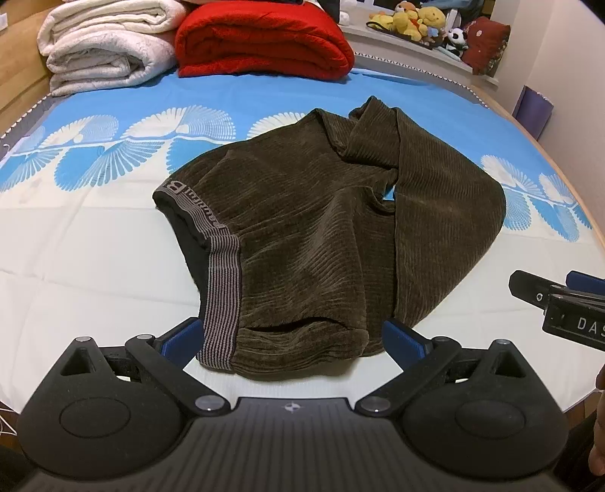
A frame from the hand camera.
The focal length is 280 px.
Camera-to-bed sheet at (76, 288) range (mm)? Reply in plain English.
=> From the lens, the bed sheet at (76, 288) is about 285 millimetres away.
Camera-to-pixel (469, 190) range (mm)? Reply in plain English.
=> From the lens, pixel (469, 190) is about 459 millimetres away.
Camera-to-grey striped waistband at (221, 299) range (mm)? Reply in plain English.
=> From the lens, the grey striped waistband at (221, 299) is about 289 millimetres away.
Camera-to-pixel (79, 167) range (mm)? Reply in plain English.
=> From the lens, pixel (79, 167) is about 418 millimetres away.
Camera-to-pixel (400, 250) range (mm)? Reply in plain English.
=> From the lens, pixel (400, 250) is about 367 millimetres away.
Camera-to-pixel (147, 67) range (mm)? Reply in plain English.
=> From the lens, pixel (147, 67) is about 609 millimetres away.
Guess how far pixel (400, 75) is from the lens. Use mm. Reply in plain English.
=> Pixel (400, 75) sits 941 millimetres from the camera.
Work out how far pixel (451, 152) is from the camera's viewpoint. Use mm. Reply in plain English.
=> The image puts pixel (451, 152) at a depth of 491 millimetres.
